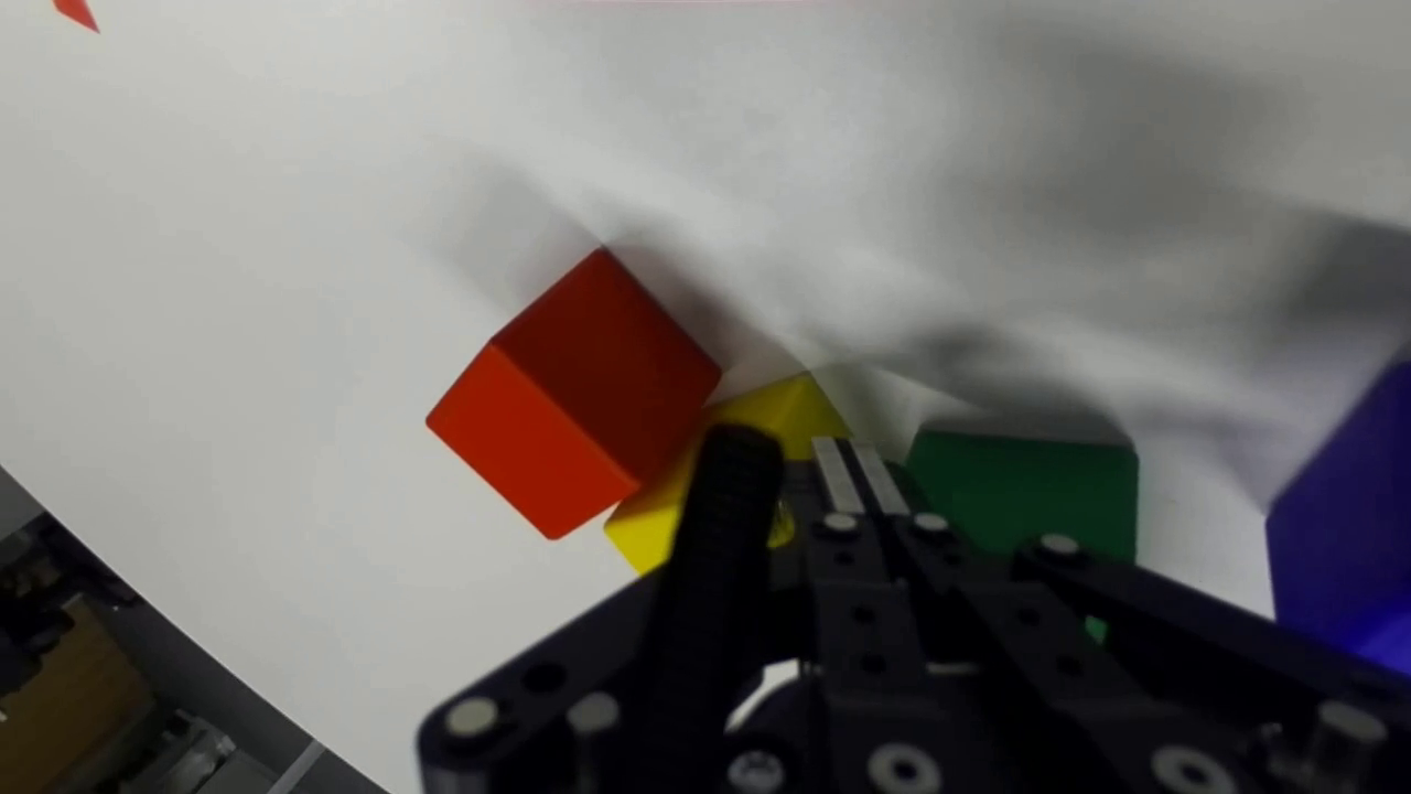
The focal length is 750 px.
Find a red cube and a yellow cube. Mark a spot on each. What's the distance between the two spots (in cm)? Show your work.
Red cube: pixel (572, 397), depth ≈ 18.3 cm
Yellow cube: pixel (788, 415), depth ≈ 19.4 cm
Offset in the image plane ≈ 5.4 cm
Depth offset = 19.4 - 18.3 = 1.1 cm
Distance = sqrt(offset in the image plane^2 + depth offset^2) = sqrt(5.4^2 + 1.1^2) = 5.5 cm
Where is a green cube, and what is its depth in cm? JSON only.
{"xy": [1026, 486], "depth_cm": 17.4}
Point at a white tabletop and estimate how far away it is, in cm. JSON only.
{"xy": [241, 242], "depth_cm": 28.8}
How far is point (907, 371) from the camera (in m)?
0.190
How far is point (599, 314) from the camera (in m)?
0.199
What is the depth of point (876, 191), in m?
0.166
